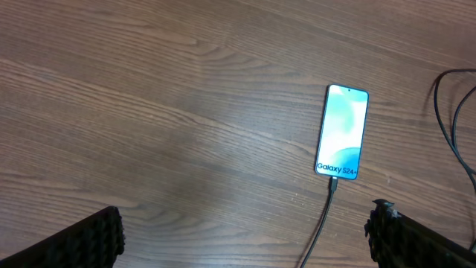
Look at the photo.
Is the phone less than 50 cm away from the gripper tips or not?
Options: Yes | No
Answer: Yes
